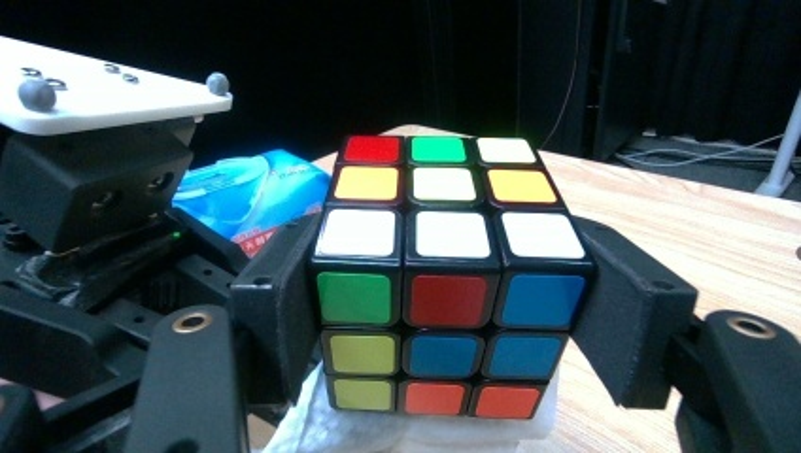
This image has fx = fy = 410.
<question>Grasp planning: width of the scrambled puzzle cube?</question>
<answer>4.8 centimeters</answer>
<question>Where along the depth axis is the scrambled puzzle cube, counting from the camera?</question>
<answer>6.9 centimeters</answer>
